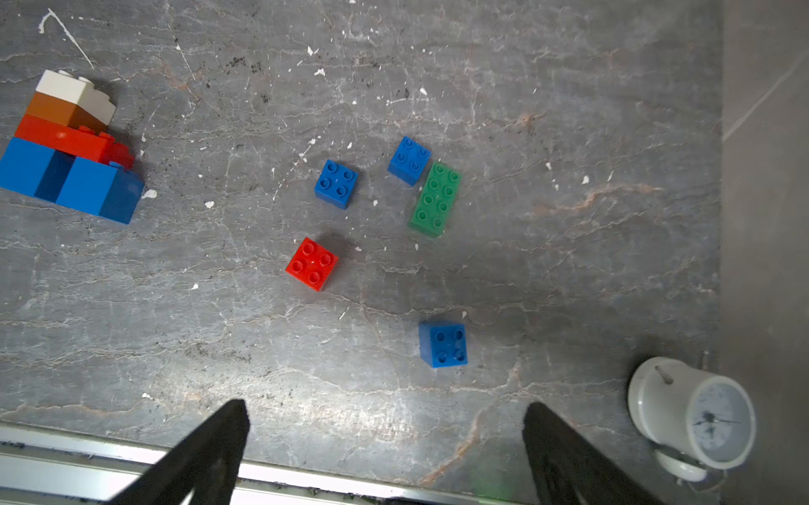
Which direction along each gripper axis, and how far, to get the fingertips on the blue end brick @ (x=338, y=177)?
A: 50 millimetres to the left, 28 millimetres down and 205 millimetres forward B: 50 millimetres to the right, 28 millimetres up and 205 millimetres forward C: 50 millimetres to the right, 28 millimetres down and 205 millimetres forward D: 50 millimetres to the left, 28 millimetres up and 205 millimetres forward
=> D
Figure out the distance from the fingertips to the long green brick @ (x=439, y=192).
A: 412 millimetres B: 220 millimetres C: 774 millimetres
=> B
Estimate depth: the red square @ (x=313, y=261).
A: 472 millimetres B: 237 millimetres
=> B
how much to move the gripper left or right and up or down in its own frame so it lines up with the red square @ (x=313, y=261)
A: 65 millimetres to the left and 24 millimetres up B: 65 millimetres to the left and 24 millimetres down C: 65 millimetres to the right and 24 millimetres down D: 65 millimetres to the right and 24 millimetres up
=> B
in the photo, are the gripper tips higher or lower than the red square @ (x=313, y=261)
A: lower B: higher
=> A
